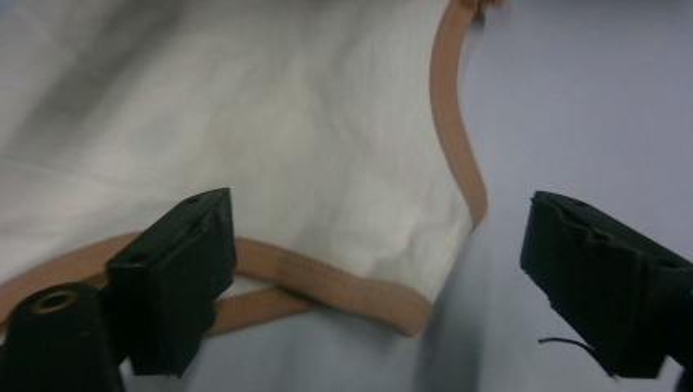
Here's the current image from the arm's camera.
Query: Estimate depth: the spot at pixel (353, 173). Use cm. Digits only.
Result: 13.6
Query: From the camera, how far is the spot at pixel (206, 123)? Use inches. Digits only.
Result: 5.8
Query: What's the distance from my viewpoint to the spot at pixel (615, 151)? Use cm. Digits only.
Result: 13.7
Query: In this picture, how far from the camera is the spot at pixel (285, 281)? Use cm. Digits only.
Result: 11.8
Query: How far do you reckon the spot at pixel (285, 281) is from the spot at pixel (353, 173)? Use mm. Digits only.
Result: 47
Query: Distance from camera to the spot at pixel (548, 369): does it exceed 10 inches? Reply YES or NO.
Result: NO
